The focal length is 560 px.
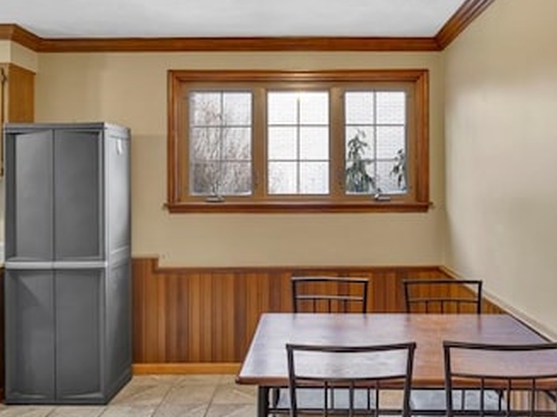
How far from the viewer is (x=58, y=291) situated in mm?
3918

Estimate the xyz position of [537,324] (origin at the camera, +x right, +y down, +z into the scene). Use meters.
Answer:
(1.20, 0.53, 2.55)

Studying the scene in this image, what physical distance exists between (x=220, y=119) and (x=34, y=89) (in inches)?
57.8

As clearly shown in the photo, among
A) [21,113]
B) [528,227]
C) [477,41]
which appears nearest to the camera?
[528,227]

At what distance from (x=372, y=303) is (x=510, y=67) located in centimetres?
220

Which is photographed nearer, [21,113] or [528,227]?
[528,227]

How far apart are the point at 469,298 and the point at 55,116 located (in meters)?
3.40

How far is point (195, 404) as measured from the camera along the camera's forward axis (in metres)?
3.89

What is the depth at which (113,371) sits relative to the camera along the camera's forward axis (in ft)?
13.3

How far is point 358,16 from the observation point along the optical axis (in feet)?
12.3

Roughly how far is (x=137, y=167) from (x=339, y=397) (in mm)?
2637

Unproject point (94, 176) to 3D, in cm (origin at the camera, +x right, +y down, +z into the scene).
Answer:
(-125, -23, 389)

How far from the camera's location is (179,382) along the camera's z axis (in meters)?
4.33

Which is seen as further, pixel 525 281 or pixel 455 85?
pixel 455 85

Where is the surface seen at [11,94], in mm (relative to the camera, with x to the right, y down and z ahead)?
(-1930, -836, 4112)

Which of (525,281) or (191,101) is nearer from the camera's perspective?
(525,281)

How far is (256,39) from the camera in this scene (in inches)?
171

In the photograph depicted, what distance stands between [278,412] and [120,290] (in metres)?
2.32

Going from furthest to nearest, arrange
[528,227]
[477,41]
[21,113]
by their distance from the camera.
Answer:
[21,113] > [477,41] > [528,227]

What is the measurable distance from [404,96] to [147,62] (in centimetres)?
208

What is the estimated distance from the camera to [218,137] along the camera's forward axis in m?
4.49

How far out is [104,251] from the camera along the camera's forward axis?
3908mm

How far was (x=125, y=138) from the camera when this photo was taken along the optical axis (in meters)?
4.25
